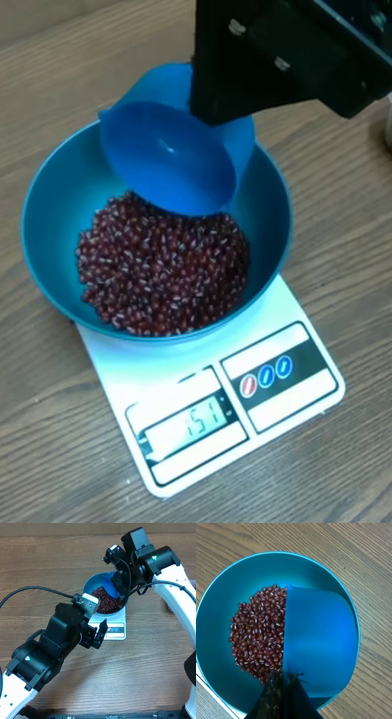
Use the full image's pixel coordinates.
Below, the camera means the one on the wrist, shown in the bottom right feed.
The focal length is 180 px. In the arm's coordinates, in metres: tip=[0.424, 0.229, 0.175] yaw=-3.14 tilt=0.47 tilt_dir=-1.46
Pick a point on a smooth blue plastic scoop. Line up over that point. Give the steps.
Smooth blue plastic scoop: pixel (321, 640)
Where the gripper would land: (294, 647)
Error right in the picture ≈ 0.019 m
Error up in the picture ≈ 0.024 m
Picture right, in the arm's axes = (cos(yaw), sin(yaw)) = (cos(-3.14), sin(-3.14)) = (-1.000, -0.002)
Picture up, in the arm's axes = (-sin(yaw), cos(yaw)) = (0.002, -1.000)
Move = error right × picture right + error up × picture up = 0.019 × (-1.000, -0.002) + 0.024 × (0.002, -1.000) = (-0.019, -0.024) m
Target = tip + move = (0.424, 0.229) + (-0.019, -0.024) = (0.405, 0.205) m
Distance to move = √((-0.019)² + (-0.024)²) = 0.031 m
Lined up before the move (within 0.02 m)? 0.031 ≥ 0.02, so no
